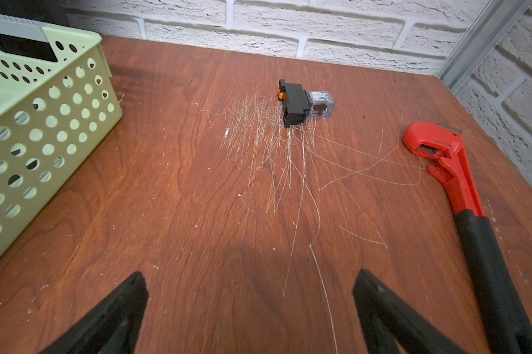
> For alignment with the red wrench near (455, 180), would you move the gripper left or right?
Right.
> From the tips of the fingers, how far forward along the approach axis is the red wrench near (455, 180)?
Approx. 11.9 cm.
